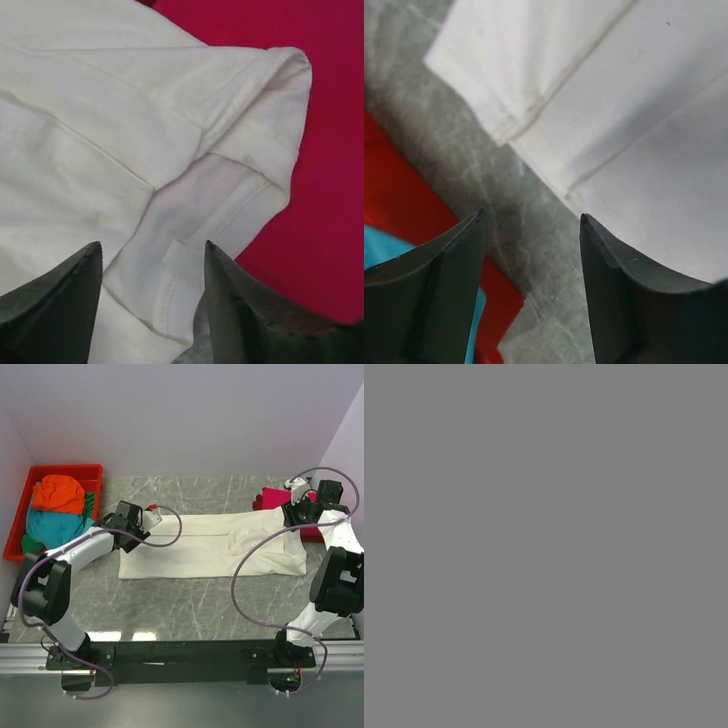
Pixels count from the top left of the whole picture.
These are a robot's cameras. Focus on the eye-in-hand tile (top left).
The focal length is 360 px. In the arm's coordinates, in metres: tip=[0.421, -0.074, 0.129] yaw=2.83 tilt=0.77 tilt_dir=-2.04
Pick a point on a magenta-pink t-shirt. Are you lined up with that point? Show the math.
Magenta-pink t-shirt: at (359, 126)
Spot straight below the gripper: (139, 225)
Offset right in the image ~ 0.139 m
Offset up in the image ~ 0.061 m
Image right, in the arm's axes = (cos(yaw), sin(yaw)) = (cos(2.83), sin(2.83)) = (-0.952, 0.307)
Image up, in the arm's axes = (-sin(yaw), cos(yaw)) = (-0.307, -0.952)
Move = offset right * image right + offset up * image up = 0.139 * (-0.952, 0.307) + 0.061 * (-0.307, -0.952) = (-0.151, -0.015) m
Goal = tip + move = (0.421, -0.074) + (-0.151, -0.015) = (0.270, -0.089) m
Distance to move = sqrt((-0.151)**2 + (-0.015)**2) = 0.152 m
Lined up (within 0.02 m)? 0.152 >= 0.02, so no
